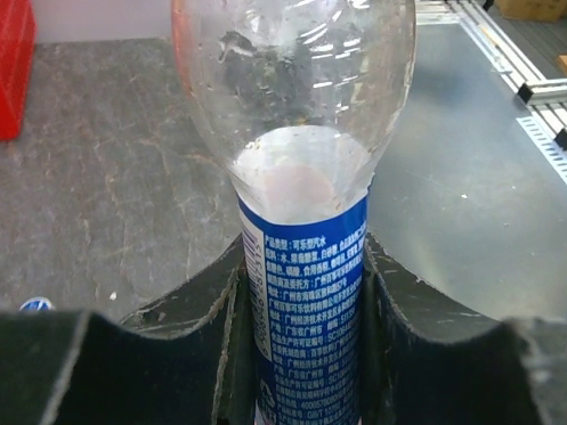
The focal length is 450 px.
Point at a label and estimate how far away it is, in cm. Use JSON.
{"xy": [304, 268], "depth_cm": 9.3}
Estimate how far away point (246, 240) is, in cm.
9.9
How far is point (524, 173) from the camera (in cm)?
65.4
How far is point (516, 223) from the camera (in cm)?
59.0
